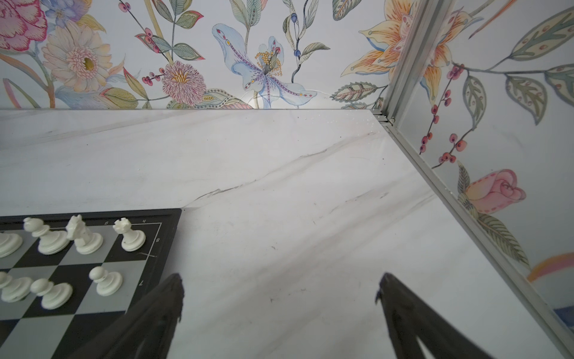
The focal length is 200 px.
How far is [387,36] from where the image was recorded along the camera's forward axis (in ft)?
1.292

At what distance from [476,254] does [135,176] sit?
1.349ft

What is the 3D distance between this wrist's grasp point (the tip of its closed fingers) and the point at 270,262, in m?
0.107

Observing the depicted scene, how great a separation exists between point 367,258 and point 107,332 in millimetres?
201

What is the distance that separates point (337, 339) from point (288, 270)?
0.060 metres

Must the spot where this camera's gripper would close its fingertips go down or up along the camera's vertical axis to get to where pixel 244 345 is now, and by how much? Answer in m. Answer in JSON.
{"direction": "down", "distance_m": 0.073}

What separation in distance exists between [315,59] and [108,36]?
0.405 m

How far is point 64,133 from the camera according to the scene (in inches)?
13.48

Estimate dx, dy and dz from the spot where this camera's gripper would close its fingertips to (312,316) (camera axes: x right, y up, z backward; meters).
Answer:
(0.028, -0.062, -0.071)

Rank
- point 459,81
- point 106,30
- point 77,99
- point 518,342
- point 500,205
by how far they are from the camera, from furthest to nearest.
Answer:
point 77,99 > point 106,30 > point 459,81 > point 500,205 > point 518,342

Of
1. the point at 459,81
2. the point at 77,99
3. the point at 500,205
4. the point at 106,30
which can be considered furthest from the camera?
the point at 77,99

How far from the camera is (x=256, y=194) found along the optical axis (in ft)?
0.847

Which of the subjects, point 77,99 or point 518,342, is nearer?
point 518,342

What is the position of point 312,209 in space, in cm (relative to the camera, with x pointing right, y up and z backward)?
(3.9, -4.5, -24.2)

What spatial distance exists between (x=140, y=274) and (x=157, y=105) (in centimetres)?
39.8

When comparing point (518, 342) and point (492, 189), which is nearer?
point (518, 342)

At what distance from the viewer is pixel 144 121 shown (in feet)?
1.241

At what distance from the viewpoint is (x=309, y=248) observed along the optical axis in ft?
0.678

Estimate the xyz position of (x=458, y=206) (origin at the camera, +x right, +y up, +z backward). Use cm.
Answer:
(27.8, -5.3, -31.2)

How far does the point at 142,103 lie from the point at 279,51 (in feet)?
1.062

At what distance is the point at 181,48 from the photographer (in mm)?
400

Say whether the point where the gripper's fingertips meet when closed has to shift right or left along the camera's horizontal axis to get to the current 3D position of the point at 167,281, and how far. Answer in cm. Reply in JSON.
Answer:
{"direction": "left", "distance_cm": 4.6}

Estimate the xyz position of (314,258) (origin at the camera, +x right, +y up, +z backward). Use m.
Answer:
(0.034, -0.082, -0.200)

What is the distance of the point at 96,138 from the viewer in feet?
1.106

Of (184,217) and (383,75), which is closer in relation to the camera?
(184,217)

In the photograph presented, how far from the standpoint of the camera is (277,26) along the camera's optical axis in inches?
15.22

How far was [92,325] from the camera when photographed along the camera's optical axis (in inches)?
5.53
